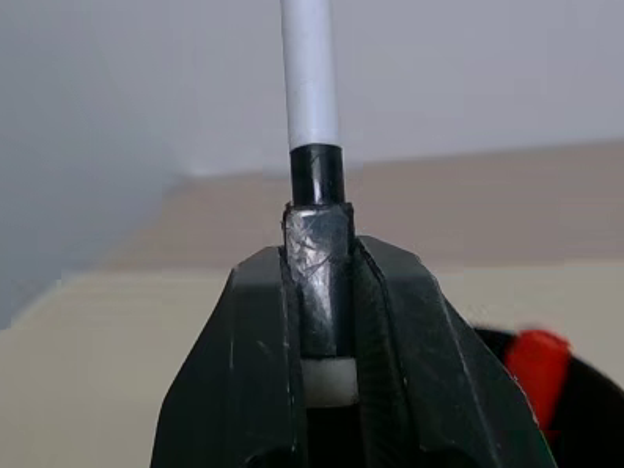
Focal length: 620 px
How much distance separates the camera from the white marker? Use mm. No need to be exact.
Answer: Approximately 99 millimetres.
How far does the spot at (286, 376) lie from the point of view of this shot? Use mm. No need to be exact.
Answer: Estimated at 66 millimetres.
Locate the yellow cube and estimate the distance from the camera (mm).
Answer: I can't find the yellow cube in this picture.
